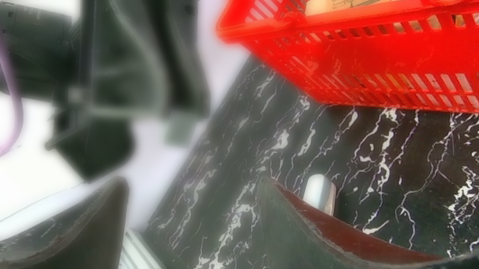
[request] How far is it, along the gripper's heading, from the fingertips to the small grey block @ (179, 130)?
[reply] Looks like 21 mm.
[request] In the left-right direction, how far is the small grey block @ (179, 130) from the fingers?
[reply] 6 mm left, roughly.
